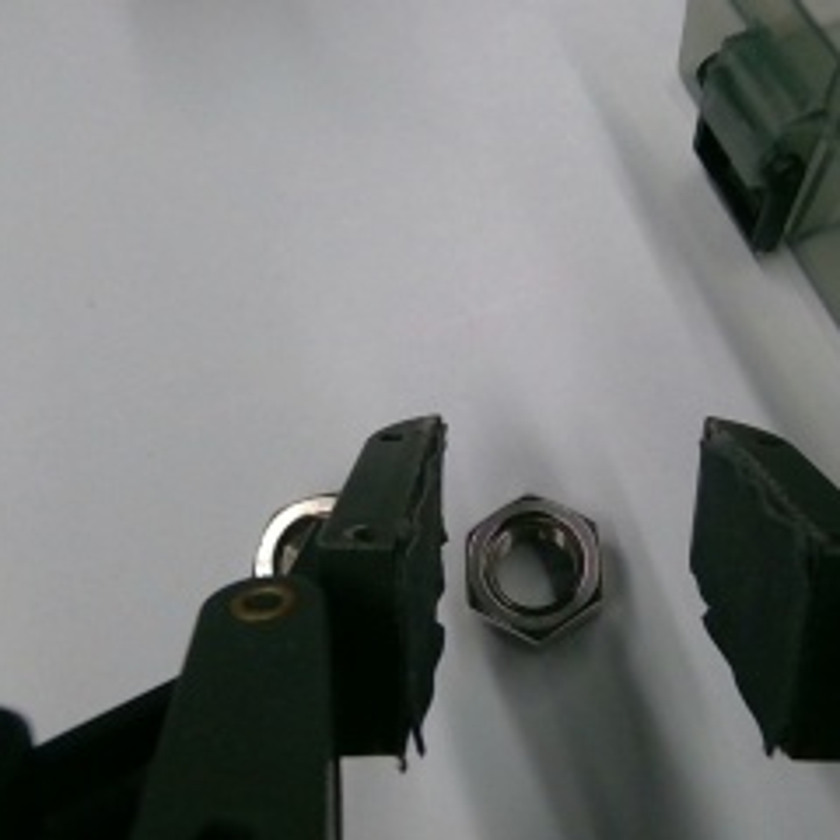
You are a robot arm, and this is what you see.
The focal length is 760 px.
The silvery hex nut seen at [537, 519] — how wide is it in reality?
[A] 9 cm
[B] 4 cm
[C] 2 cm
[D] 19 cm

C

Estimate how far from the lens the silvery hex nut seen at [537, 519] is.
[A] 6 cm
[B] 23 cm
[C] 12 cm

C

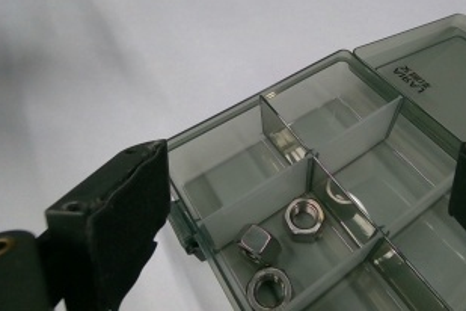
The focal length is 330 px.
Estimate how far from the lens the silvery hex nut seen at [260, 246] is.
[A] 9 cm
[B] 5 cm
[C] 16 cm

C

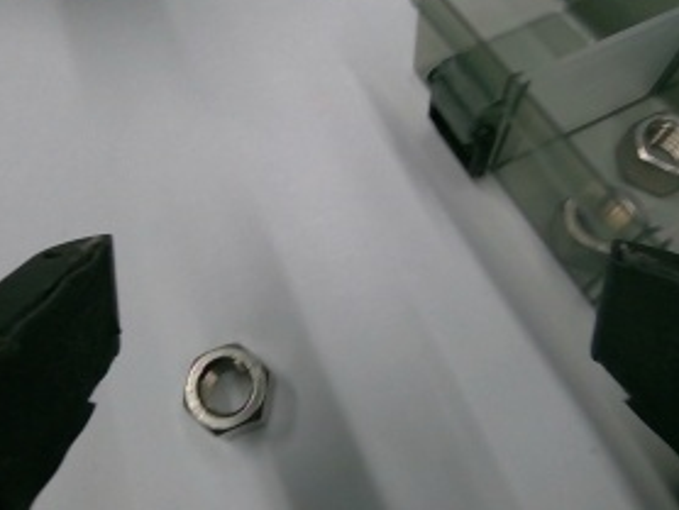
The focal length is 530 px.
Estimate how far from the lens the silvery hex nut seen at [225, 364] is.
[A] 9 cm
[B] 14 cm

B

